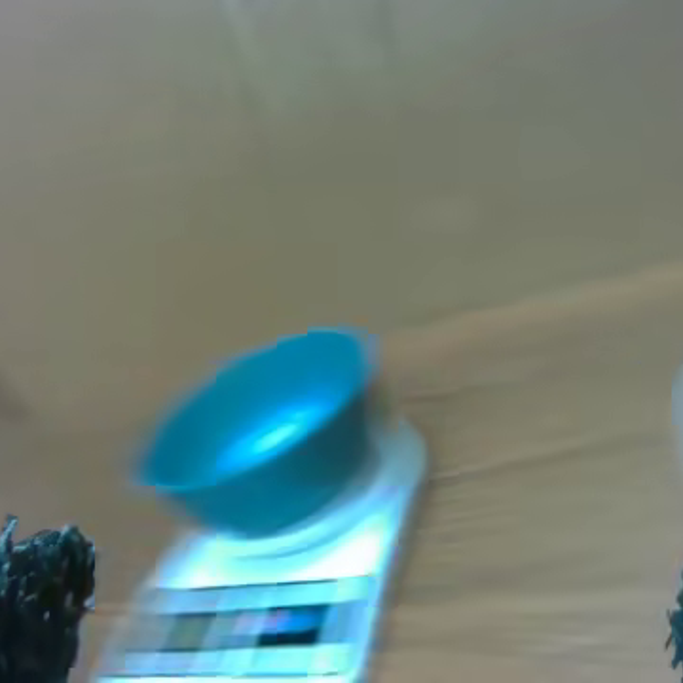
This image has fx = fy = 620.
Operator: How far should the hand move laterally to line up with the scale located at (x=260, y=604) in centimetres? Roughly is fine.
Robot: 8 cm left.
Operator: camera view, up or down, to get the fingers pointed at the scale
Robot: Down.
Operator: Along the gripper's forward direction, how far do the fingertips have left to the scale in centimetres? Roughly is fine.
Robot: 18 cm.
